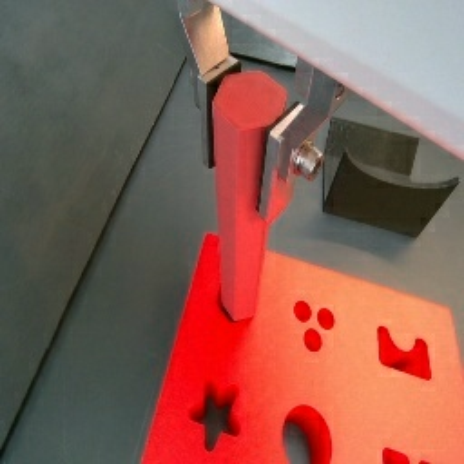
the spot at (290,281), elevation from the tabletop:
50 millimetres
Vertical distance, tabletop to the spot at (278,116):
202 millimetres
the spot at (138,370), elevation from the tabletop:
0 millimetres
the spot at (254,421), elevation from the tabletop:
50 millimetres
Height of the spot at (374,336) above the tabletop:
49 millimetres
